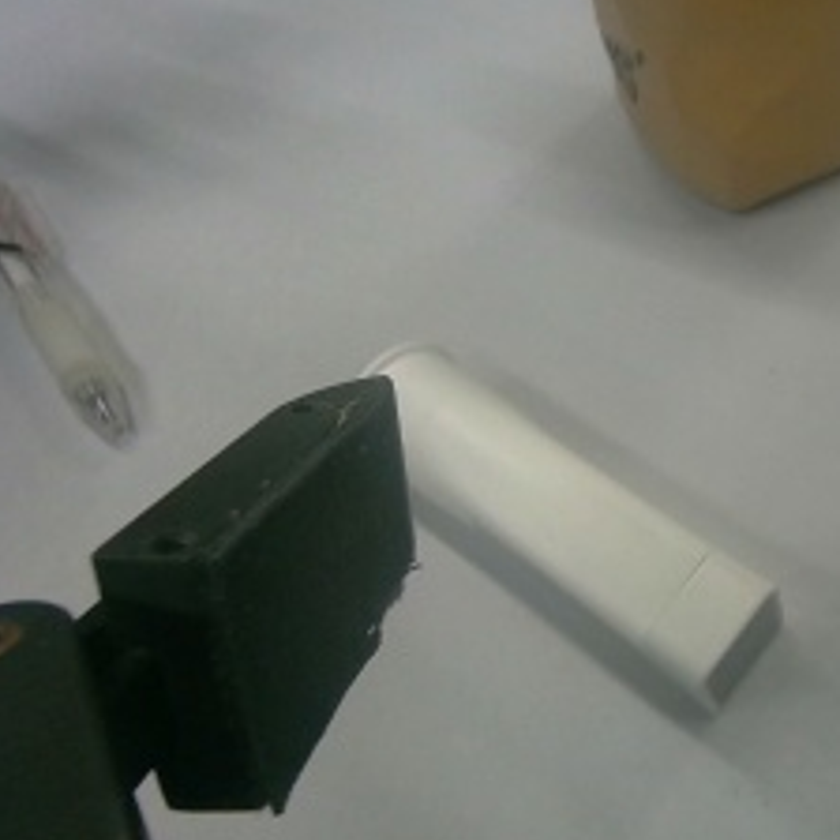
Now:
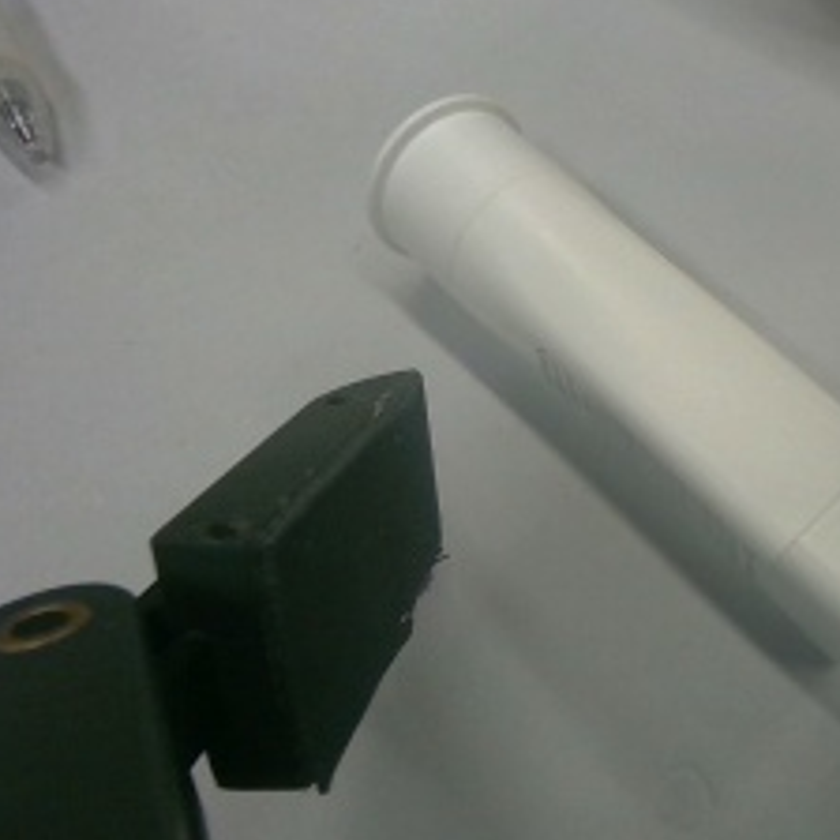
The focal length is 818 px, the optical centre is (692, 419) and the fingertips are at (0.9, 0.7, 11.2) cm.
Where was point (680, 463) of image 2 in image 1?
[573, 588]
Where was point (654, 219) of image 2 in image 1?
[564, 398]
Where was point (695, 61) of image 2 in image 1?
[585, 266]
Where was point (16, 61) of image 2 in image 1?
[97, 363]
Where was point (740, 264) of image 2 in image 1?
[629, 422]
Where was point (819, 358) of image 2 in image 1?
[691, 485]
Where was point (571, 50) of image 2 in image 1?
[495, 275]
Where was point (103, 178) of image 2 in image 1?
[165, 437]
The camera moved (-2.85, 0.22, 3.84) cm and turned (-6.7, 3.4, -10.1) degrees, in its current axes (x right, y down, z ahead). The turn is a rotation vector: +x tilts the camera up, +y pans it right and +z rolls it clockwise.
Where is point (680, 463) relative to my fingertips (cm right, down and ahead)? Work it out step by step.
Same point in image 1: (573, 588)
Lens distortion: small
Corrected for the turn = (573, 588) rotated by (6.7, -3.4, 10.1) degrees = (506, 464)
Shift in x = 506 - 680 = -174 px
Pixels from centre = 506 - 692 = -186 px
Depth = (focal length × move right - pixels from centre × move ahead) / shift = (818 × (-2.85) - (-186) × 3.84) / (-174) = (-2331.3 - (-714.24)) / (-174) = -1617.06 / (-174) = 9.3 cm
Right of the camera = (x - centre x) × depth / focal length = (680 - 692) × 9.3 / 818 = -0.1 cm
Down from the camera = (y - centre y) × depth / focal length = (463 - 419) × 9.3 / 818 = 0.5 cm
From the fingertips = (right, down, depth) - fingertips = (-0.1, 0.5, 9.3) - (0.9, 0.7, 11.2) = (-1.0, -0.2, -1.9) cm
Between the fingers? yes
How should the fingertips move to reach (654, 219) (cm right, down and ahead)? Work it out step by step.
Same point in image 1: (564, 398)
Lens distortion: small
Corrected for the turn = (564, 398) rotated by (6.7, -3.4, 10.1) degrees = (527, 274)
Shift in x = 527 - 654 = -127 px
Pixels from centre = 527 - 692 = -165 px
Depth = (focal length × move right - pixels from centre × move ahead) / shift = (818 × (-2.85) - (-165) × 3.84) / (-127) = (-2331.3 - (-633.6)) / (-127) = -1697.7 / (-127) = 13.4 cm
Right of the camera = (x - centre x) × depth / focal length = (654 - 692) × 13.4 / 818 = -0.6 cm
Down from the camera = (y - centre y) × depth / focal length = (219 - 419) × 13.4 / 818 = -3.3 cm
From the fingertips = (right, down, depth) - fingertips = (-0.6, -3.3, 13.4) - (0.9, 0.7, 11.2) = (-1.5, -4.0, 2.2) cm
Between the fingers? no
